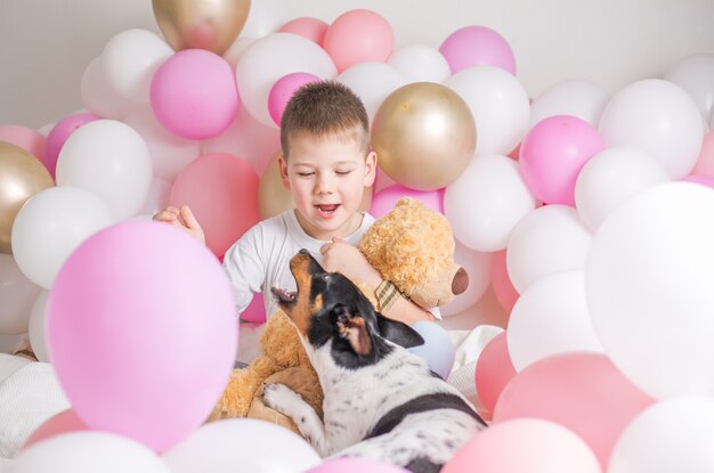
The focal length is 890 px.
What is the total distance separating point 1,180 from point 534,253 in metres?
1.65

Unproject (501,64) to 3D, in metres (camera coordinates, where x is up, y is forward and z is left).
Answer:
(0.64, 3.32, -0.54)

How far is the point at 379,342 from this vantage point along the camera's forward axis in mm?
1843

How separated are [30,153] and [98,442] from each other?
85.6 inches

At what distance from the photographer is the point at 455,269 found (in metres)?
2.19

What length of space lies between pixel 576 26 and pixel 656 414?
2.79m

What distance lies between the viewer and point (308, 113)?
232cm

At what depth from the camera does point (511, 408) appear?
140cm

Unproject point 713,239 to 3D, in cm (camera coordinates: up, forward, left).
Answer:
(0, 119, -48)

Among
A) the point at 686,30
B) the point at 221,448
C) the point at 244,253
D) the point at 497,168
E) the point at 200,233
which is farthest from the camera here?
the point at 686,30

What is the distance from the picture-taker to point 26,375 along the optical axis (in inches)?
87.8

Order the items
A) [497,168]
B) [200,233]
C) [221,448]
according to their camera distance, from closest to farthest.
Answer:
[221,448]
[200,233]
[497,168]

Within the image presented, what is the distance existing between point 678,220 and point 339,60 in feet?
7.09

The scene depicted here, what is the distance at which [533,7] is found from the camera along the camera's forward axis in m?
3.68

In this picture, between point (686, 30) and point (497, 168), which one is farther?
point (686, 30)

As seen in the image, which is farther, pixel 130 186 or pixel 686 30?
pixel 686 30

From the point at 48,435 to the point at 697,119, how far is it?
237 cm

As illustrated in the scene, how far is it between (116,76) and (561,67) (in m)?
1.79

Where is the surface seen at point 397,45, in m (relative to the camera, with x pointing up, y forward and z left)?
(0.81, 3.76, -0.17)

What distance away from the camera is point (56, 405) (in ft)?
6.93

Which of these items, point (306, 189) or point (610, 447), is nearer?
point (610, 447)

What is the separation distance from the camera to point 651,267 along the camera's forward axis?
3.91 ft

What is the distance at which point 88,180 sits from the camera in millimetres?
2826
